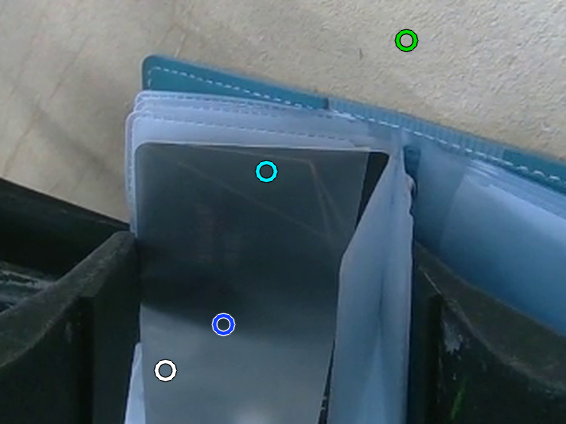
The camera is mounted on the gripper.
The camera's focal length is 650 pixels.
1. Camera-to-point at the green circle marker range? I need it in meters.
0.140
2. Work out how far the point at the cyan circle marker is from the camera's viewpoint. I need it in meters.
0.130
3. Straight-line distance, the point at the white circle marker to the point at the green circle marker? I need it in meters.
0.092
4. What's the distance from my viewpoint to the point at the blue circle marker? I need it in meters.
0.146
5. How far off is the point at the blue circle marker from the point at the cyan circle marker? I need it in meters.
0.038
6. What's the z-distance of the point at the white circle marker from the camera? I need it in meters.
0.152
